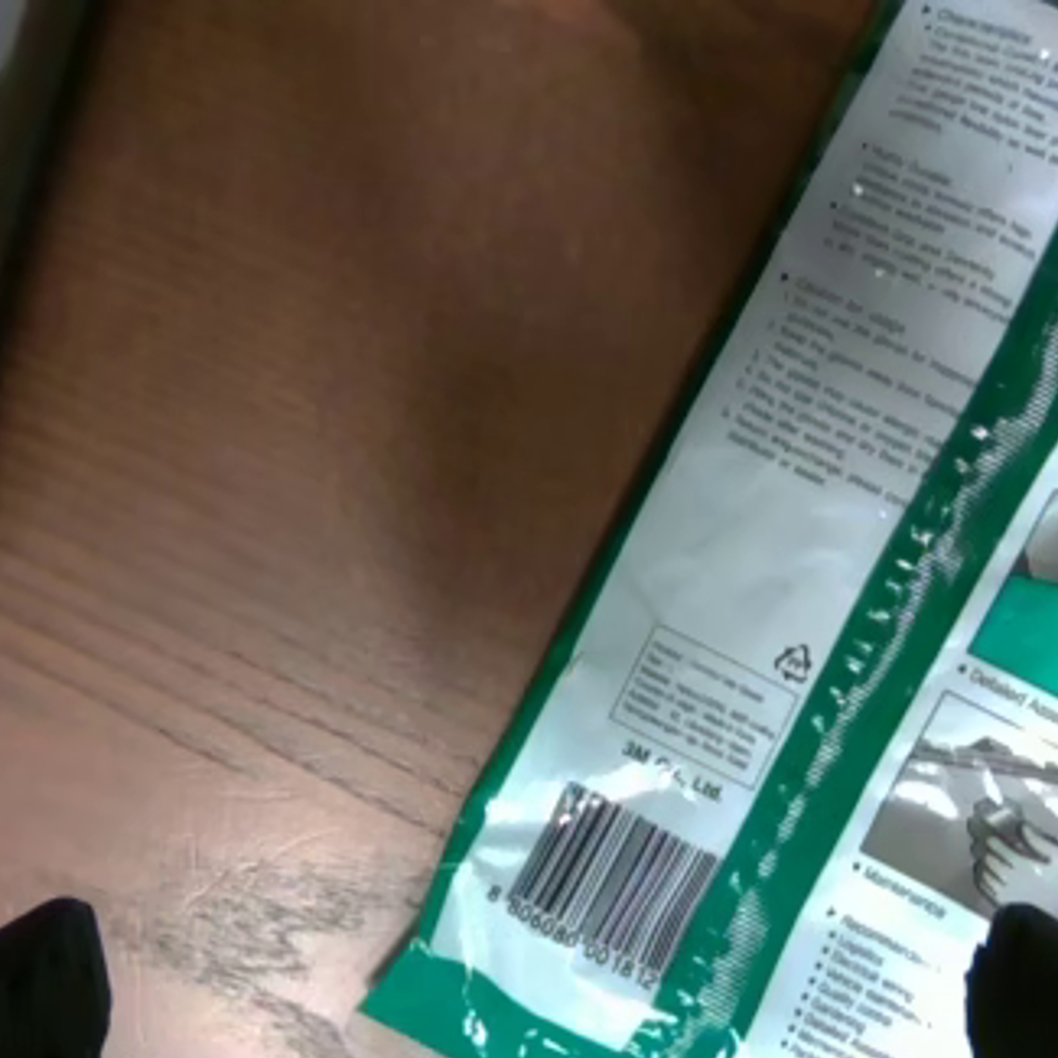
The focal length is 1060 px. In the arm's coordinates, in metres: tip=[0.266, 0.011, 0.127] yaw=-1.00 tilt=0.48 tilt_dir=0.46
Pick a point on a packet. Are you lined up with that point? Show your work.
Packet: pixel (874, 763)
Spot straight below the gripper: (491, 760)
Gap right in the picture ≈ 0.079 m
Gap up in the picture ≈ 0.001 m
Picture right, in the arm's axes = (cos(yaw), sin(yaw)) = (cos(-1.00), sin(-1.00)) = (0.540, -0.841)
Picture up, in the arm's axes = (-sin(yaw), cos(yaw)) = (0.841, 0.540)
Move = gap right × picture right + gap up × picture up = 0.079 × (0.540, -0.841) + 0.001 × (0.841, 0.540) = (0.044, -0.066) m
New position = tip + move = (0.266, 0.011) + (0.044, -0.066) = (0.310, -0.055) m
Distance to move = √(0.044² + (-0.066)²) = 0.079 m
Lined up (within 0.02 m)? 0.079 ≥ 0.02, so no
